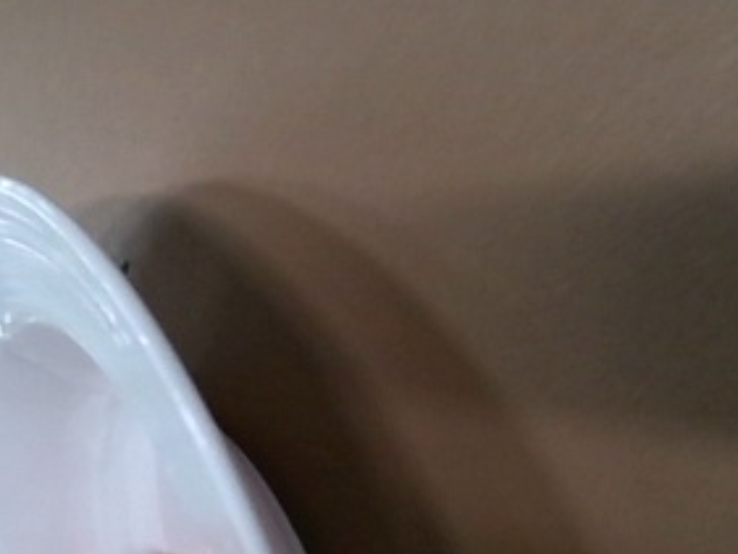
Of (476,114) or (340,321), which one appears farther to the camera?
(340,321)

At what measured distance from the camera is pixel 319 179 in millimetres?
174

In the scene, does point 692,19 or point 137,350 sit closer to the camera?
point 692,19

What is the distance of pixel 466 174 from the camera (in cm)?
14.6

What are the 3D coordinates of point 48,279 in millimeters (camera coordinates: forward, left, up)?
(191, 60, -1)

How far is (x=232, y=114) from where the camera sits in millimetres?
192

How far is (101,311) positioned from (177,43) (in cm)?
6.1

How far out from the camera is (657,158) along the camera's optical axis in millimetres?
121

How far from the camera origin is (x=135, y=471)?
0.751ft

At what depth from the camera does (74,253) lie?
16.9 cm

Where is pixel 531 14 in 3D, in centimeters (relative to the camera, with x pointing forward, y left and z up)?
(13.3, -2.0, 3.3)

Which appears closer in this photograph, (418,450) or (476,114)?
(476,114)

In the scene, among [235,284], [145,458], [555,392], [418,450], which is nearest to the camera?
[555,392]

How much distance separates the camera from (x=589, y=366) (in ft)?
0.44

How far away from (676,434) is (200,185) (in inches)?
4.50

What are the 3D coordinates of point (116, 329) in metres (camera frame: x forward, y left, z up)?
(0.166, 0.042, -0.009)

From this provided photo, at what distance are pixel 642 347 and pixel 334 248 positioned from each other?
0.206ft

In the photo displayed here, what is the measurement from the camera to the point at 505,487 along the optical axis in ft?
0.49

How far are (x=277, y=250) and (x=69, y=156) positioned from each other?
0.302 ft

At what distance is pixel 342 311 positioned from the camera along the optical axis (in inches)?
6.90

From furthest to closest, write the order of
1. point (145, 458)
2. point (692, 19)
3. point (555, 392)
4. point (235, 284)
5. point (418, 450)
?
point (145, 458), point (235, 284), point (418, 450), point (555, 392), point (692, 19)

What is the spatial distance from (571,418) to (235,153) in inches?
3.45

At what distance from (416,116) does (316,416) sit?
6.2cm
